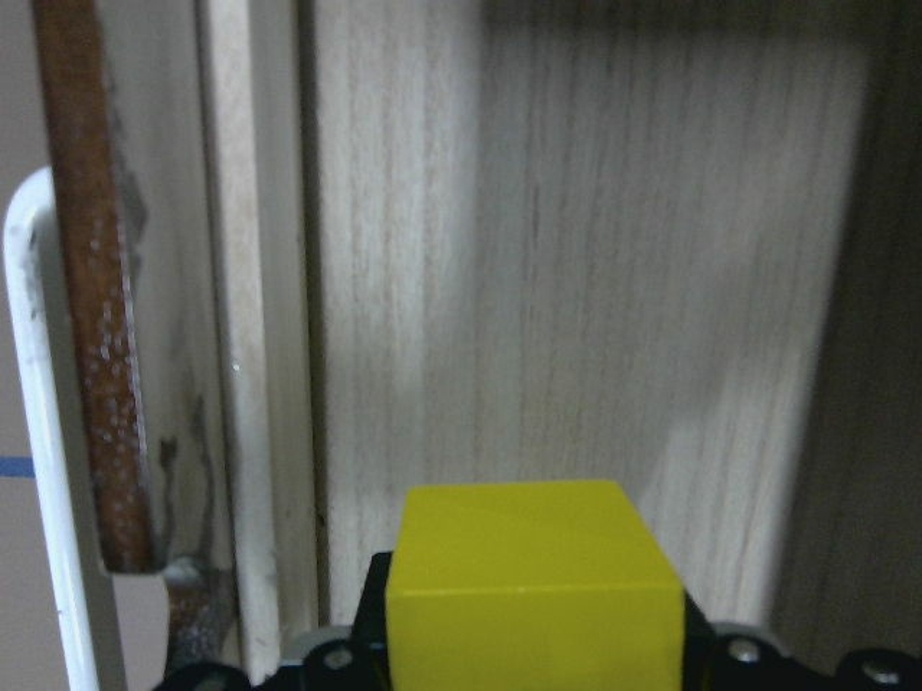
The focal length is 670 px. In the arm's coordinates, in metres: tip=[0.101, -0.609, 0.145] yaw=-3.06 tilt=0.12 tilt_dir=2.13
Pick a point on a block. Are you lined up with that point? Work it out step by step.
Block: pixel (529, 586)
Going straight down, the gripper lands at: (505, 536)
Gap right in the image ≈ -0.004 m
Gap up in the image ≈ 0.029 m (measured in the arm's xy plane; from this camera angle, the point appears below the landing spot)
Image right, in the arm's axes = (cos(yaw), sin(yaw)) = (cos(-3.06), sin(-3.06)) = (-0.997, -0.082)
Image up, in the arm's axes = (-sin(yaw), cos(yaw)) = (0.082, -0.997)
Move = gap right × image right + gap up × image up = -0.004 × (-0.997, -0.082) + 0.029 × (0.082, -0.997) = (0.006, -0.029) m
New position = tip + move = (0.101, -0.609) + (0.006, -0.029) = (0.107, -0.638) m
Distance to move = √(0.006² + (-0.029)²) = 0.030 m
Lined up (within 0.02 m)? 0.030 ≥ 0.02, so no
